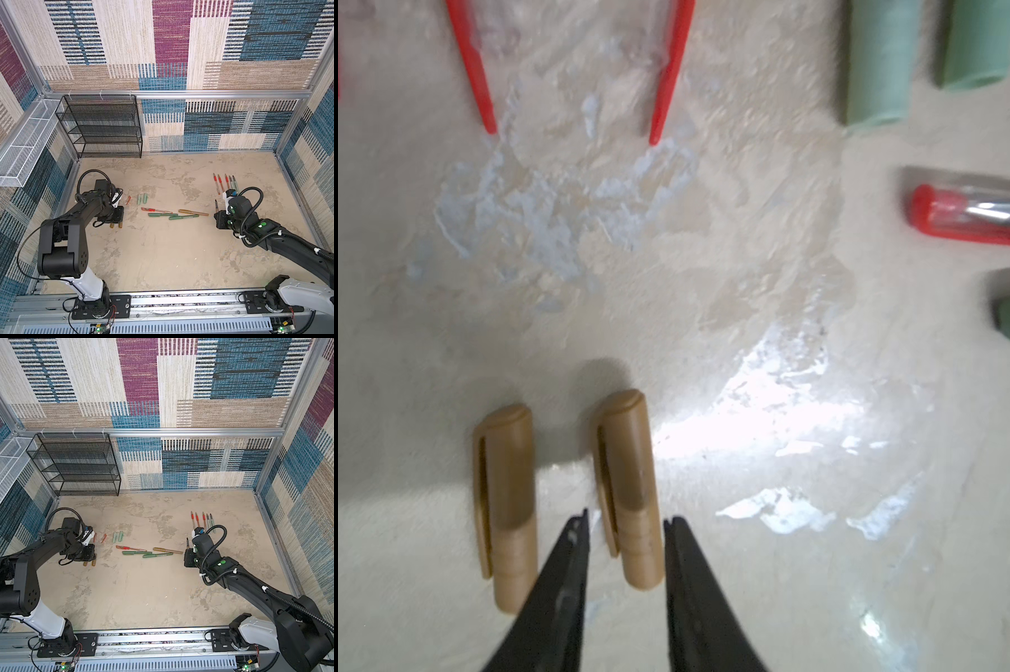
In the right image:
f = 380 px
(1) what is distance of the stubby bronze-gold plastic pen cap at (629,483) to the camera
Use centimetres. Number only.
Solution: 10.7
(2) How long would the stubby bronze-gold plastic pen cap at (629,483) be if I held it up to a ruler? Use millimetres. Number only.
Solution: 58
